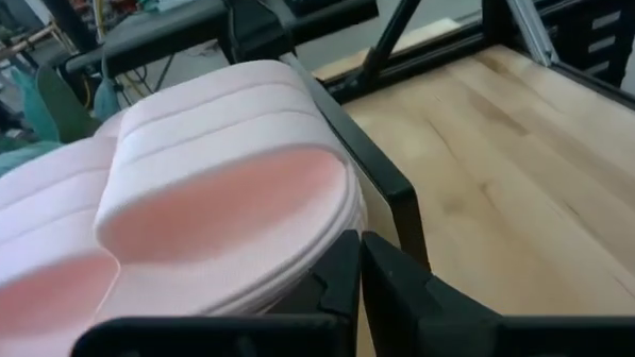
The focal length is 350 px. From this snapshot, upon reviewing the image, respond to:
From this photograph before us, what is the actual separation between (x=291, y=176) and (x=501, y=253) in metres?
0.25

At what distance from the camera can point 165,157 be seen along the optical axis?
0.12 m

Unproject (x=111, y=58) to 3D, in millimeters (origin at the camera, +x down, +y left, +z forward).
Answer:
(-263, 453, 769)

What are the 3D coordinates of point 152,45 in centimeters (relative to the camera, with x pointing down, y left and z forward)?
(-29.3, 36.1, 76.7)

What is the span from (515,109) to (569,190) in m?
0.15

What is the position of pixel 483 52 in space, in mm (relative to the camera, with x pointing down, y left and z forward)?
(-208, -275, 563)

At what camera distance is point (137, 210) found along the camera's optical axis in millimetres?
113

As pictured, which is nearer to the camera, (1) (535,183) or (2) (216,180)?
(2) (216,180)

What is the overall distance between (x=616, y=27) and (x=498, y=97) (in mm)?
313

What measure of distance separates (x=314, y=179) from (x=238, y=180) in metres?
0.03

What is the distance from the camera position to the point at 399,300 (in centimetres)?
6.5

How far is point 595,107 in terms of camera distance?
0.39m

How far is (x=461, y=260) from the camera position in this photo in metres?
0.30

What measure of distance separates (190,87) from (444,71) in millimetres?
495

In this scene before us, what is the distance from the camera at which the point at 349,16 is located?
0.78 m

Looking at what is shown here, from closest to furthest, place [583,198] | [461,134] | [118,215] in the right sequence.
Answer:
1. [118,215]
2. [583,198]
3. [461,134]

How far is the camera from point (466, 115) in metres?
0.45

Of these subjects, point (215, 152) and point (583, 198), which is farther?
point (583, 198)

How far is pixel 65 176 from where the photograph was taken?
15.2 cm

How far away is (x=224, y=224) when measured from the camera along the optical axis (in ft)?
0.39

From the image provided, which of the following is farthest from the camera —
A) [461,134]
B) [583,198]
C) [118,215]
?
[461,134]

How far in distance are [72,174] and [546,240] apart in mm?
338

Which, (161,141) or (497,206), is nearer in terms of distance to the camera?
(161,141)
